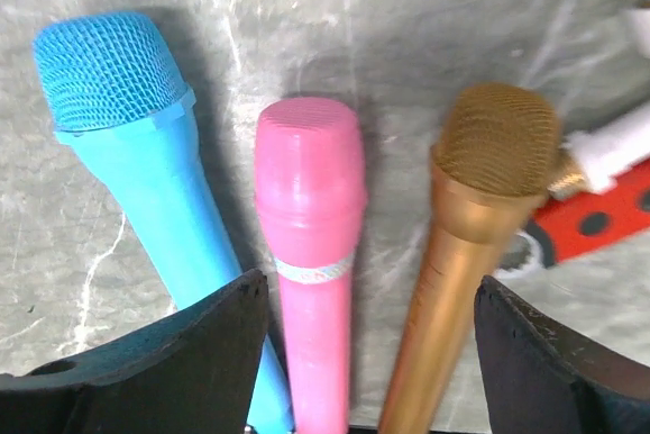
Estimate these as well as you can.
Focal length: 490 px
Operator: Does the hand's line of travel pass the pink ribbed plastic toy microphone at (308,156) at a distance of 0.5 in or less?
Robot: No.
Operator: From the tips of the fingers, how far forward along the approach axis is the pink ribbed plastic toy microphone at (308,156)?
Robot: 1.9 in.
